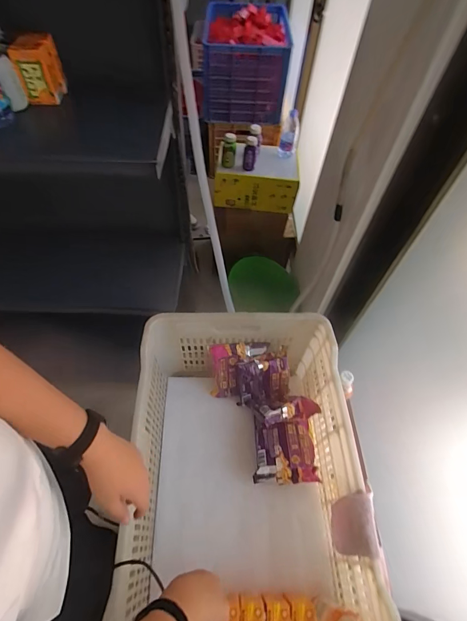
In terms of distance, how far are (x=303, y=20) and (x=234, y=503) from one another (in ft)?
7.101

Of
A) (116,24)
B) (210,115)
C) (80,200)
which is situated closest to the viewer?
(116,24)

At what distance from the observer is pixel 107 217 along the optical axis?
117.7cm

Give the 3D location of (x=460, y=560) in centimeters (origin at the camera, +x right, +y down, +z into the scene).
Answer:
(55.2, 60.6, 88.8)

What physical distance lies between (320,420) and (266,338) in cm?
22.9

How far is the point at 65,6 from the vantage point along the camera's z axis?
2.566 ft

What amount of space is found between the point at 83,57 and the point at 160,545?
47.50 inches

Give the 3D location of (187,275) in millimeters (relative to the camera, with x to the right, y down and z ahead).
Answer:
(-306, -231, 2198)

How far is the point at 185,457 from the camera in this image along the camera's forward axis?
921mm

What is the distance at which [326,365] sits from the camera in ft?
2.571

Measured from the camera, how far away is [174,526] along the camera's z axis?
0.865m

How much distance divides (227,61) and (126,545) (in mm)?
2144

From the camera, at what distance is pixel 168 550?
2.755 feet

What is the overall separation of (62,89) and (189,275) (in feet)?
4.854

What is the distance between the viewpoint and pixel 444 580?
871 mm

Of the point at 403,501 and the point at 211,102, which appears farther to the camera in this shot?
the point at 211,102

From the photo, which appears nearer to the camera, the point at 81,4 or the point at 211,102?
the point at 81,4

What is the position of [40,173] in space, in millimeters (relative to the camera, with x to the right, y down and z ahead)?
(-598, -428, 1016)

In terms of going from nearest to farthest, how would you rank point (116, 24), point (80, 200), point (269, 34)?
1. point (116, 24)
2. point (80, 200)
3. point (269, 34)

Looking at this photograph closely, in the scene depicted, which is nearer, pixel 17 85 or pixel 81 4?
pixel 17 85

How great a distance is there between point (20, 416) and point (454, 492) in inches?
43.89

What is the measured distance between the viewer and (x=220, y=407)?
0.937 m

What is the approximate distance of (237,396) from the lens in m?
0.927
